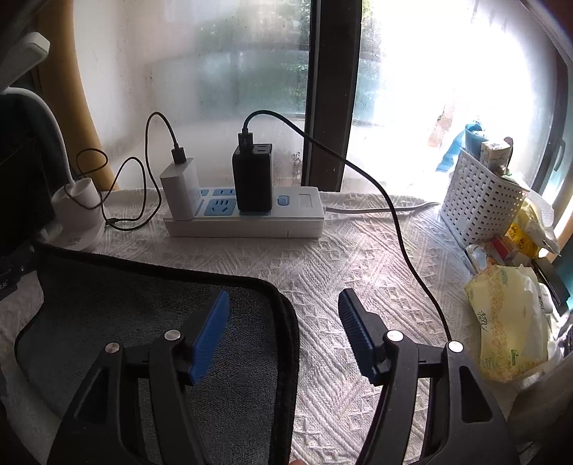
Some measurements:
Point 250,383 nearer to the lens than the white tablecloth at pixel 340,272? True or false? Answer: true
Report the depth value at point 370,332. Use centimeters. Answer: 7.7
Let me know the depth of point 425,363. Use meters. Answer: 0.060
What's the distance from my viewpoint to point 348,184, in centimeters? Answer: 40.8
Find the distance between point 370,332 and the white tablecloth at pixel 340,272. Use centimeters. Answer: 13.9
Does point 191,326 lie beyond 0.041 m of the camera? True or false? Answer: true
